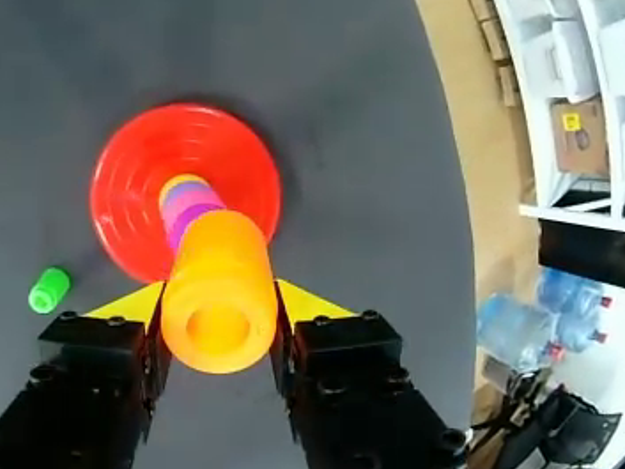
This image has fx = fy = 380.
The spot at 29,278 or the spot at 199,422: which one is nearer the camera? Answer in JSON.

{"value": "spot at 29,278"}

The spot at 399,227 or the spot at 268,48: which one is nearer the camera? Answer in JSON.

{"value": "spot at 268,48"}

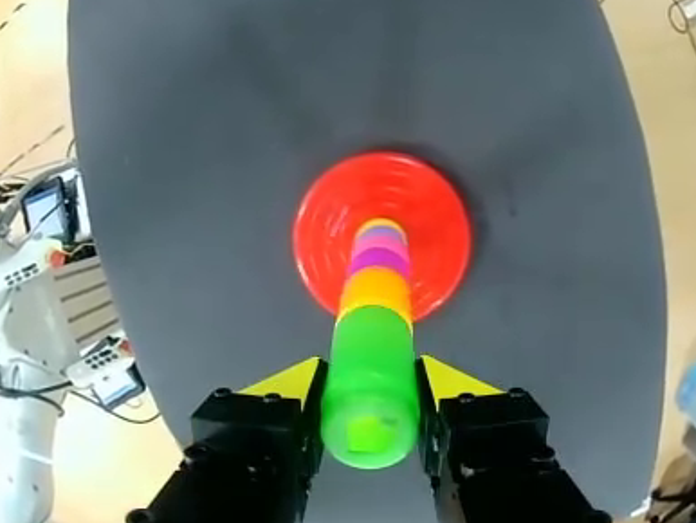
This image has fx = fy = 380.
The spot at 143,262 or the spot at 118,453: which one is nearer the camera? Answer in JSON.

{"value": "spot at 143,262"}

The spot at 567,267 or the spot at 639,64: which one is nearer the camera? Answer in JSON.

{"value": "spot at 567,267"}

